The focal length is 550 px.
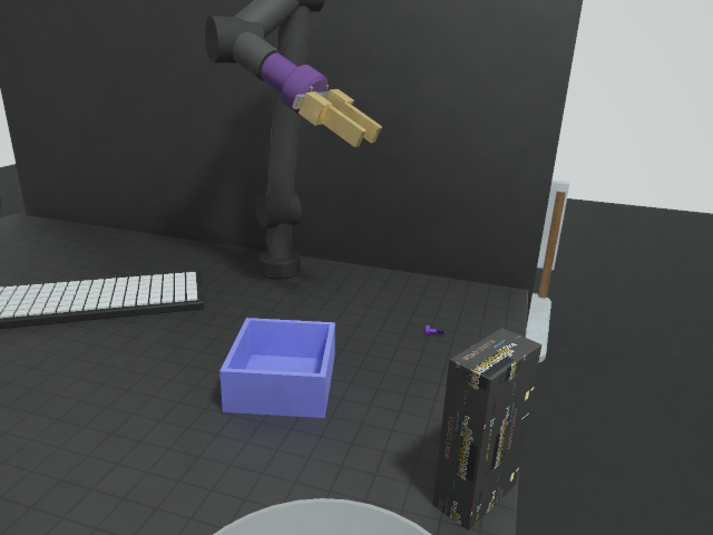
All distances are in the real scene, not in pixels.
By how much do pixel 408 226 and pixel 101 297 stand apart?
55.8 cm

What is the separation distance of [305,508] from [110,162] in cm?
106.4

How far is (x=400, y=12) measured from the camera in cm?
94.5

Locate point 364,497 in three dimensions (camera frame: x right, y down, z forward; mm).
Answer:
(8, 226, 545)

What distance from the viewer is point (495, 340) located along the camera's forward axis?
0.506m

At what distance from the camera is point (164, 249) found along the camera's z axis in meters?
1.139

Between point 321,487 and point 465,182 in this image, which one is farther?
point 465,182

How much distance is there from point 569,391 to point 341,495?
1.825 m

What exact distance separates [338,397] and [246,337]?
14.8 cm

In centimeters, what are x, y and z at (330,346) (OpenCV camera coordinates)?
(-3.3, 9.9, 69.7)

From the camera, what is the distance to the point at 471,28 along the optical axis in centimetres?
92.1

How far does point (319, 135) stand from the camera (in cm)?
106.7

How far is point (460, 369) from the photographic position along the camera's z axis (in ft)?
1.536

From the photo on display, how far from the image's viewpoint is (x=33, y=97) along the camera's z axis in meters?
1.232

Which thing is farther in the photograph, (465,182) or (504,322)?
(465,182)

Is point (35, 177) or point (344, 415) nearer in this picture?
point (344, 415)

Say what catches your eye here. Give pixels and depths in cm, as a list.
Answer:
- bin [279,354]: 77.1 cm
- keyboard [99,299]: 89.0 cm
- box [484,425]: 46.5 cm

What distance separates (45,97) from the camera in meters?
1.223
